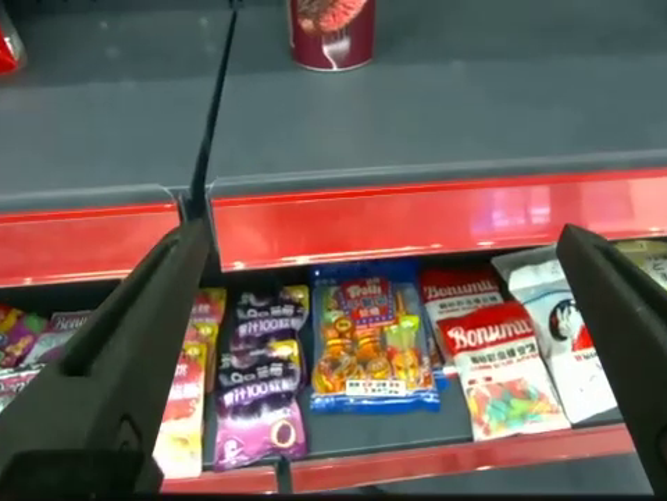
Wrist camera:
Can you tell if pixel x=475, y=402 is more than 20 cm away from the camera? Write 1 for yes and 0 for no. 1
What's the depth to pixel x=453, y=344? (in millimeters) 584 mm from the camera.
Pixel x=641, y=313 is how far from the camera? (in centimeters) Roughly 8.8 cm from the viewpoint.
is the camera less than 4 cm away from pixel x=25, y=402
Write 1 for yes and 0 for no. 0
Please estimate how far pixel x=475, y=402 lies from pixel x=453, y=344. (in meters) Somewhere around 0.075 m.
